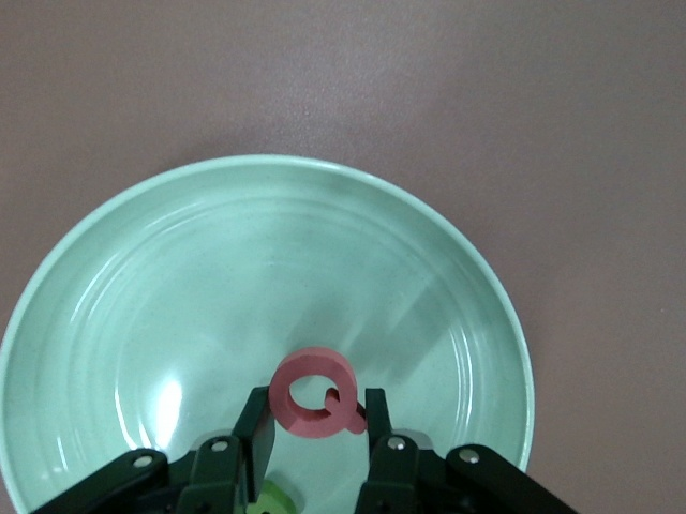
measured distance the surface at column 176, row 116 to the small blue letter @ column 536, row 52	Not in frame
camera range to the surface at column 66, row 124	6 inches
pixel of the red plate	Not visible
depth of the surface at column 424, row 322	7 inches
